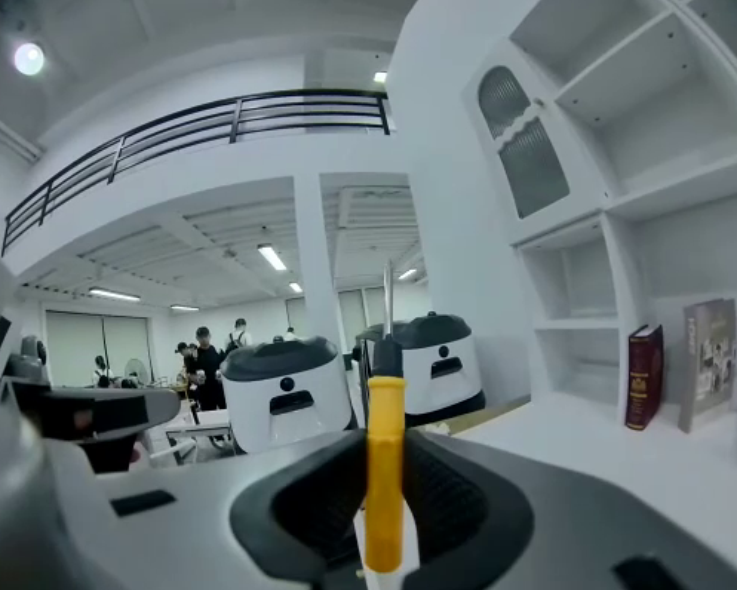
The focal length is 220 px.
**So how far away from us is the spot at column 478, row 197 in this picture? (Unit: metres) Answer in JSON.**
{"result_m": 1.069}

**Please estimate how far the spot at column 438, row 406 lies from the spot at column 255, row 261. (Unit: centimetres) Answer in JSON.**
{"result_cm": 389.2}

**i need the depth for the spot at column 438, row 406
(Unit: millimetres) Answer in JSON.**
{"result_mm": 868}

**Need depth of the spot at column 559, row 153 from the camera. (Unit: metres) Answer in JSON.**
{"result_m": 0.394}

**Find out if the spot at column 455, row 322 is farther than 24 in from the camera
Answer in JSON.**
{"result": true}

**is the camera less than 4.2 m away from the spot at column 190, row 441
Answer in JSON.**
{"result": true}

